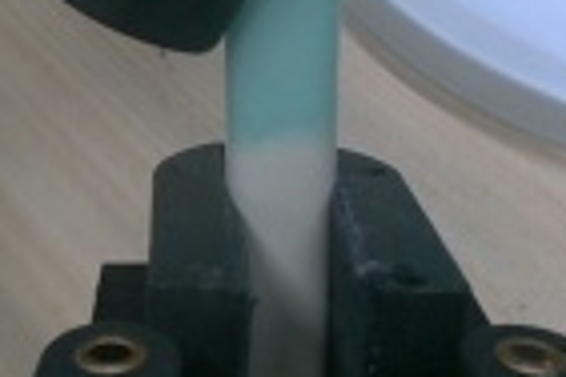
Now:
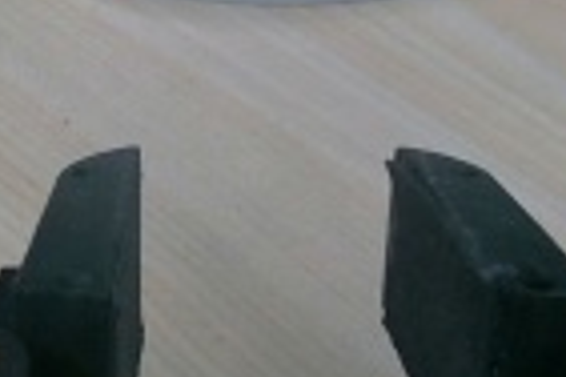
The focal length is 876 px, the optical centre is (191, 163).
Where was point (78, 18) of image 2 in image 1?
[513, 180]
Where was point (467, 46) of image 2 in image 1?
out of view
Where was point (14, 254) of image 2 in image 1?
out of view
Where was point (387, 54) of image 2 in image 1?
out of view
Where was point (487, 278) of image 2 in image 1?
on the gripper
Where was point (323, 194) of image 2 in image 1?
out of view
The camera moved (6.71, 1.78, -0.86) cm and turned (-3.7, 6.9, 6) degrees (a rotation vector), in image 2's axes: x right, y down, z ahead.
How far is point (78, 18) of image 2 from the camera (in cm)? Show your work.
In image 1: (513, 180)
Lens distortion: small
Corrected for the turn = (513, 180) rotated by (3.7, -6.9, -6) degrees = (396, 97)
Disparity in x = 396 - 78 = 318 px
Pixels from centre = 396 - 191 = 205 px
Depth = (focal length × move right - pixels from centre × move ahead) / disparity = (876 × 6.71 - 205 × (-0.86)) / 318 = (5877.96 - (-176.3)) / 318 = 6054.26 / 318 = 19.0 cm
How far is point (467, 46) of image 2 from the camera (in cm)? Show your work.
In image 1: out of view, so can't triangulate
Estimated depth ≈ 18.0 cm
